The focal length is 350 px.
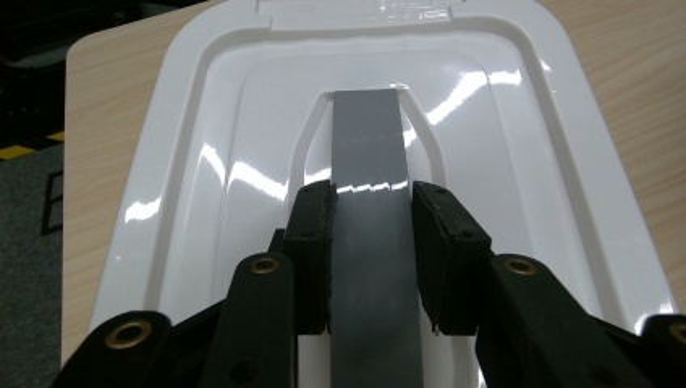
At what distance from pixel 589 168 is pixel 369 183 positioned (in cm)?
6.5

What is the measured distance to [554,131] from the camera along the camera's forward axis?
115 mm

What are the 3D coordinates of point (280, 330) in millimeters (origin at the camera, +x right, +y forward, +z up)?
(-9, 52, -20)

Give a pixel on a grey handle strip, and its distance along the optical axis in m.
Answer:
(371,201), 0.098 m

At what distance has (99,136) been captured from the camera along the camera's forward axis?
272 mm

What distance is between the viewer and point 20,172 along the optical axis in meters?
1.136

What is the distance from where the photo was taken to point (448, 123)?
121 millimetres

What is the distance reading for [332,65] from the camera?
14.2cm

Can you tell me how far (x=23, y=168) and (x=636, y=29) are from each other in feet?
5.072

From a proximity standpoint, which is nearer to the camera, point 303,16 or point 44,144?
point 303,16

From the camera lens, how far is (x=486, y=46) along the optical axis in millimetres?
144

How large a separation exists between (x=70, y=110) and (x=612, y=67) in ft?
1.442

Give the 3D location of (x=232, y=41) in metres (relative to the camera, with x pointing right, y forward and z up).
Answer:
(-0.048, 0.152, 0.067)

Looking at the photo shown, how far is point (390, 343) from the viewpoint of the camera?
0.084 metres

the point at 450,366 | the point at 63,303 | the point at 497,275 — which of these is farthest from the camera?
the point at 63,303

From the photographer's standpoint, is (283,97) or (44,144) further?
(44,144)

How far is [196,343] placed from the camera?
6.3cm
